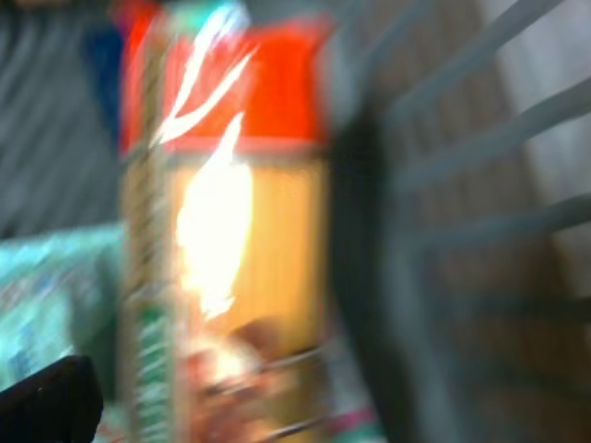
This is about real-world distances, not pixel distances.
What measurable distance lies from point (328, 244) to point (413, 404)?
0.368ft

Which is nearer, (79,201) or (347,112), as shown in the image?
(79,201)

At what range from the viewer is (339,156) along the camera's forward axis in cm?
29.8

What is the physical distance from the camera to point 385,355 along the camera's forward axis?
286mm

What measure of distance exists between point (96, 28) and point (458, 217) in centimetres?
22.5

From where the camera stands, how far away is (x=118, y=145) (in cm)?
27.9

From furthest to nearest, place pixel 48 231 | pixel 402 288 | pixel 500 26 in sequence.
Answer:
pixel 402 288 → pixel 48 231 → pixel 500 26

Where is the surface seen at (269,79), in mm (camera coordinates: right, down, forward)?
(-8, -48, 160)

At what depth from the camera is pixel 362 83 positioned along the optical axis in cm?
29.8

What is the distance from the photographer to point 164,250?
0.539 feet

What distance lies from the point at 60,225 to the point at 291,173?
0.167 m

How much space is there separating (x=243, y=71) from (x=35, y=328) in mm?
154

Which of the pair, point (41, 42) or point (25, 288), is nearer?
point (25, 288)

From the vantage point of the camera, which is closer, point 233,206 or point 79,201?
point 233,206

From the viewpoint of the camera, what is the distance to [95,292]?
0.756 ft

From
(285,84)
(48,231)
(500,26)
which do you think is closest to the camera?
(285,84)

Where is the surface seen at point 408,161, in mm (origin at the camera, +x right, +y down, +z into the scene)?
(69, -36, 279)

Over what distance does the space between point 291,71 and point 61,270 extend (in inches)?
5.81

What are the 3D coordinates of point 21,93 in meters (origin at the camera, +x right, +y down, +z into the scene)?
(-0.147, -0.069, 0.274)

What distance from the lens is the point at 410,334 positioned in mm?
287

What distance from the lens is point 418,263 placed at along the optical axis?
0.285 m

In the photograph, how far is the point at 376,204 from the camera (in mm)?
295

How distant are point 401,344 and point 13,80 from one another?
0.266 m
